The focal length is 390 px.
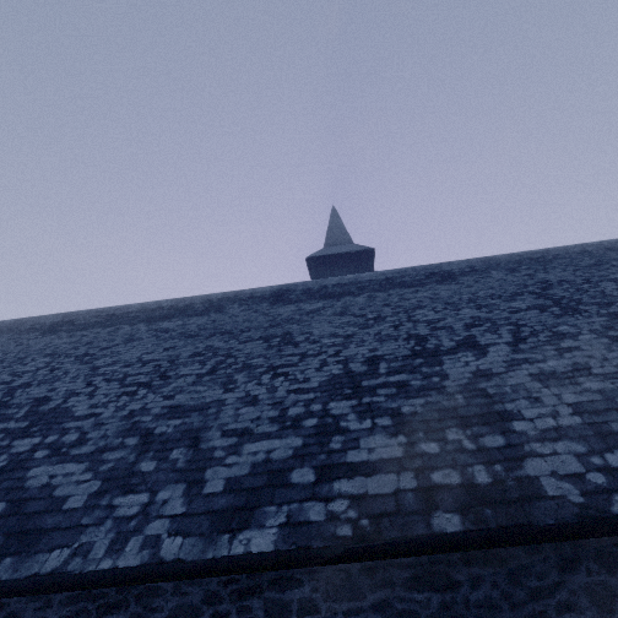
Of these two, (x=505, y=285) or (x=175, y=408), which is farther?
(x=505, y=285)

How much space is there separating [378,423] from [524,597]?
2.71 metres

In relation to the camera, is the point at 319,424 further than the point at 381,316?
No

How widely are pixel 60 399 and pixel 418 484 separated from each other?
7548 mm

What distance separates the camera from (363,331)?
9159mm

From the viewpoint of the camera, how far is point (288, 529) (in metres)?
4.61

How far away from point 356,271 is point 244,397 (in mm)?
17899

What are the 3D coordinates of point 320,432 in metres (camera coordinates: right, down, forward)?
(0.20, 1.94, 6.08)

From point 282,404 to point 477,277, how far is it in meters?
7.25

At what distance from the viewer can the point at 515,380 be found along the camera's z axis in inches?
249

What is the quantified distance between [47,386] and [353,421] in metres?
7.21

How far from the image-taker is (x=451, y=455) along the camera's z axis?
16.9ft

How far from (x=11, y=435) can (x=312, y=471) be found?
588 cm

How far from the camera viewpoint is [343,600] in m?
4.26

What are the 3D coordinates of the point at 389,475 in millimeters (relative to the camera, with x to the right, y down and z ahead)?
(1074, 2210, 5066)

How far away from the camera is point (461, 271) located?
11.7 metres

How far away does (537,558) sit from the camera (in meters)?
4.09

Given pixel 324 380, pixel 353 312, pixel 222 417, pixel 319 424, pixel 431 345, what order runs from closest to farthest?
pixel 319 424, pixel 222 417, pixel 324 380, pixel 431 345, pixel 353 312

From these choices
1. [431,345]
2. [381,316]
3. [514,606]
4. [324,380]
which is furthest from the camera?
[381,316]

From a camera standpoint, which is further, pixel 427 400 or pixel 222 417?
pixel 222 417

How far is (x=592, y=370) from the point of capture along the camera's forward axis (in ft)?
20.4

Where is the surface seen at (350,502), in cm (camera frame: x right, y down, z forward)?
(52, 242, 481)

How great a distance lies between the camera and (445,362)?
7.26 m
